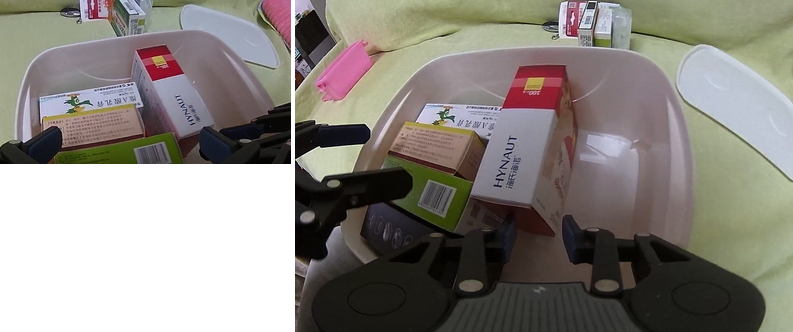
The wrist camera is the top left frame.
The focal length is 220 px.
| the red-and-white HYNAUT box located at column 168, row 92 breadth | 6.2 centimeters |
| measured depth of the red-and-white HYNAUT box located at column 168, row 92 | 23.8 centimeters |
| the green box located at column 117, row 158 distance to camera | 19.0 centimeters |
